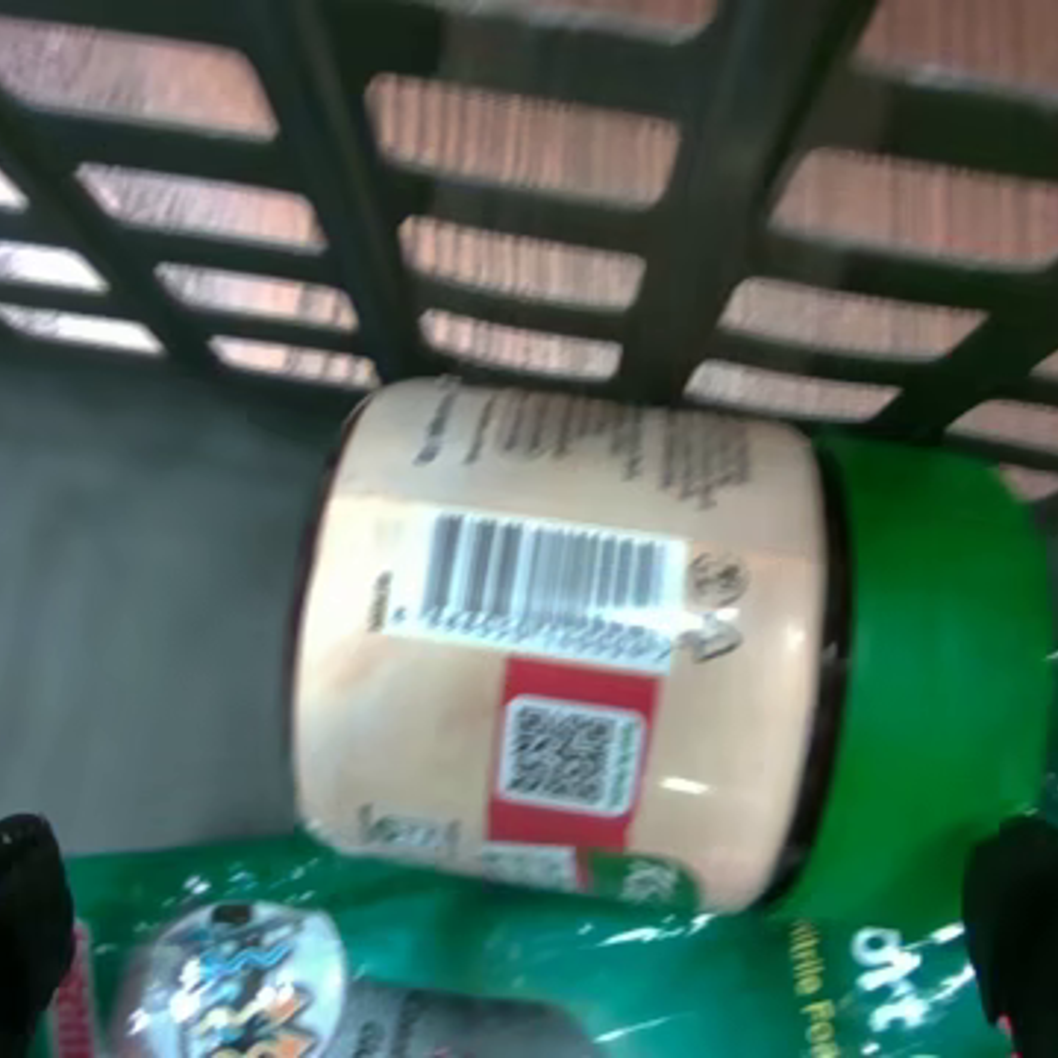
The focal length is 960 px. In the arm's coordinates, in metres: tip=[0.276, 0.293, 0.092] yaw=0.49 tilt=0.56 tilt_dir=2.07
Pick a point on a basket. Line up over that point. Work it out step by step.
Basket: pixel (559, 148)
Spot straight below the gripper: (525, 841)
Error right in the picture ≈ 0.003 m
Error up in the picture ≈ 0.064 m
Picture right, in the arm's axes = (cos(yaw), sin(yaw)) = (cos(0.49), sin(0.49)) = (0.882, 0.471)
Picture up, in the arm's axes = (-sin(yaw), cos(yaw)) = (-0.471, 0.882)
Move = error right × picture right + error up × picture up = 0.003 × (0.882, 0.471) + 0.064 × (-0.471, 0.882) = (-0.027, 0.058) m
New position = tip + move = (0.276, 0.293) + (-0.027, 0.058) = (0.249, 0.351) m
Length of the move = √((-0.027)² + 0.058²) = 0.064 m
Lined up before the move (within 0.02 m)? 0.064 ≥ 0.02, so no
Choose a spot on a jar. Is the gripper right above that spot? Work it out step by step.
Jar: pixel (530, 636)
Spot straight below the gripper: (525, 841)
Error right in the picture ≈ 0.000 m
Error up in the picture ≈ 0.024 m
Picture right, in the arm's axes = (cos(yaw), sin(yaw)) = (cos(0.49), sin(0.49)) = (0.882, 0.471)
Picture up, in the arm's axes = (-sin(yaw), cos(yaw)) = (-0.471, 0.882)
Move = error right × picture right + error up × picture up = 0.000 × (0.882, 0.471) + 0.024 × (-0.471, 0.882) = (-0.011, 0.021) m
New position = tip + move = (0.276, 0.293) + (-0.011, 0.021) = (0.265, 0.314) m
Length of the move = √((-0.011)² + 0.021²) = 0.024 m
Lined up (within 0.02 m)? 0.024 ≥ 0.02, so no
